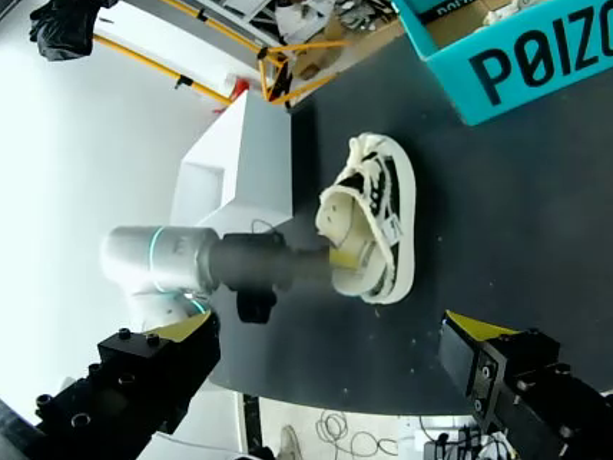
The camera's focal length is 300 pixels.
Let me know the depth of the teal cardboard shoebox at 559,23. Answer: 0.180 m or so.
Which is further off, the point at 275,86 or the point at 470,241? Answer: The point at 275,86, by depth.
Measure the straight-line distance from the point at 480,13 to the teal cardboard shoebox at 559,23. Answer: Around 0.259 m.
